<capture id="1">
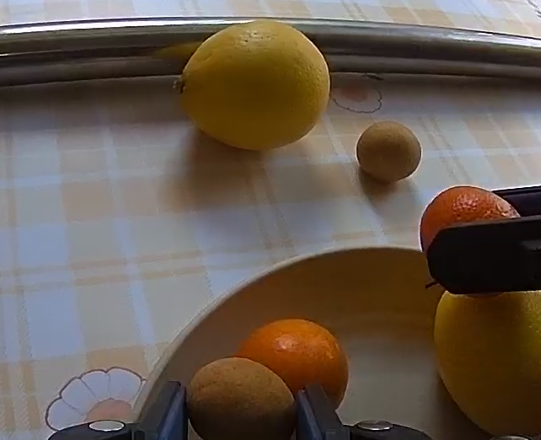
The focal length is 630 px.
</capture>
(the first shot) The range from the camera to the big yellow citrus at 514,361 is 185 mm.
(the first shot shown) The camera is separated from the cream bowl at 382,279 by 225 mm.
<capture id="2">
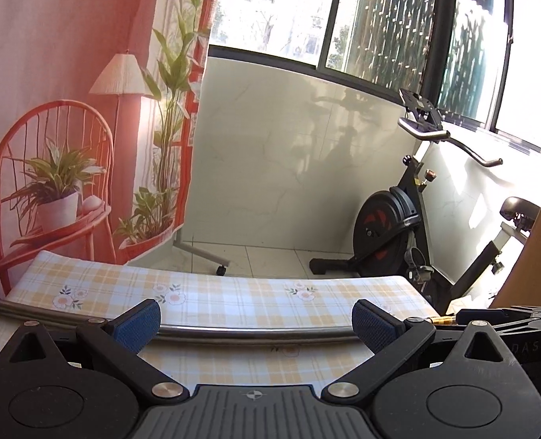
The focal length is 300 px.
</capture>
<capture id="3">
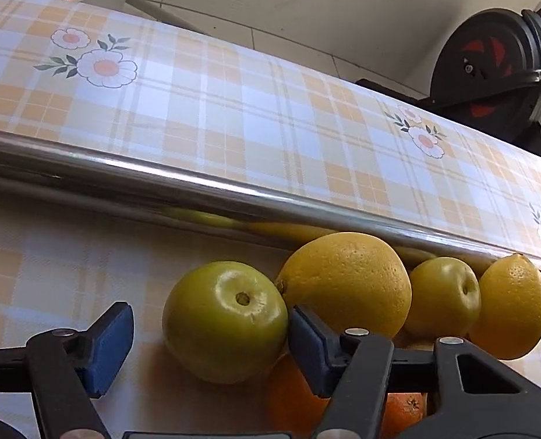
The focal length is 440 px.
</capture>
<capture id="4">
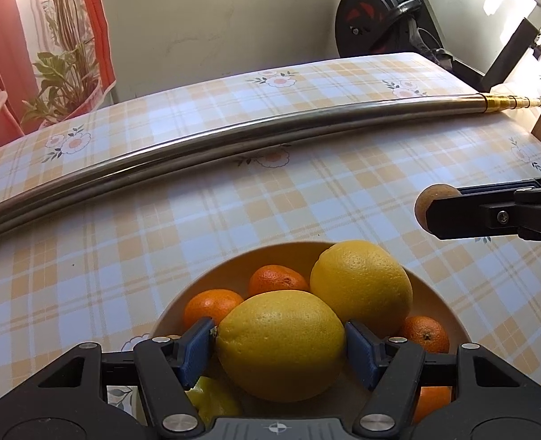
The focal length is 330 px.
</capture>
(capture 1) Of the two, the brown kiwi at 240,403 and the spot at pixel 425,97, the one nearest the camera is the brown kiwi at 240,403.
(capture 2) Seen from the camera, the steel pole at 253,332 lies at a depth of 451 mm.
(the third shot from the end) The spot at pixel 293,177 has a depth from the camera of 1581 mm.
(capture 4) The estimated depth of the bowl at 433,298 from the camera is 190 mm.
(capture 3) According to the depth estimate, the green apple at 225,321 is 146 mm from the camera.
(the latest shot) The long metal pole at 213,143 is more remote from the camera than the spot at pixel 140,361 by 208 mm.
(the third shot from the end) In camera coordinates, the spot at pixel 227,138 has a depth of 1406 mm.
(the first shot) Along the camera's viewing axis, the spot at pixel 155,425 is 116 mm out.
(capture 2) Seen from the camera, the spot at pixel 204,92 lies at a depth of 1283 mm.
